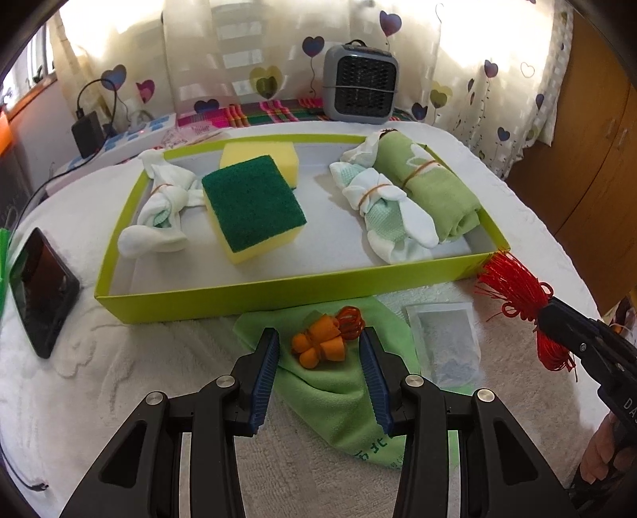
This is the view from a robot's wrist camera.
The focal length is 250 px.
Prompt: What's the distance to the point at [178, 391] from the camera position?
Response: The point at [178, 391] sits about 4.1 in away.

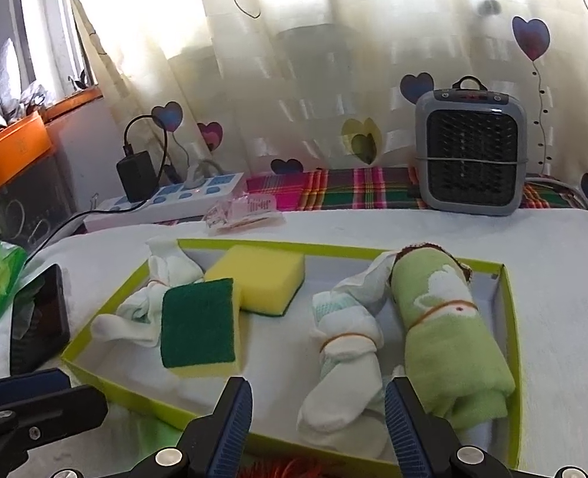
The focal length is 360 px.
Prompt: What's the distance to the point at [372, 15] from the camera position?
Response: The point at [372, 15] sits about 15.3 in away.

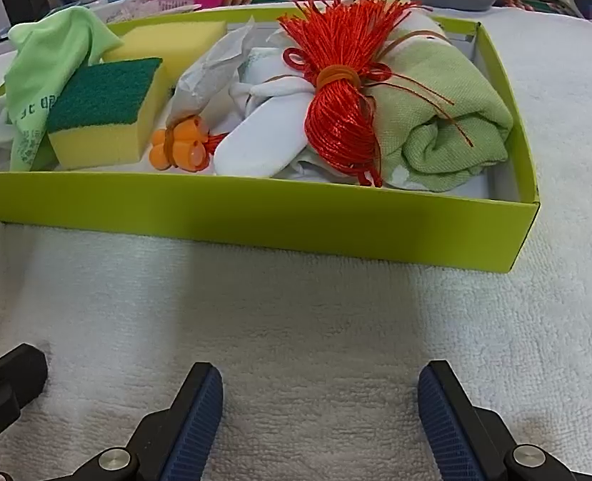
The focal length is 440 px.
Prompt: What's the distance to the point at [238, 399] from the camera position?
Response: The point at [238, 399] sits about 4.7 in away.

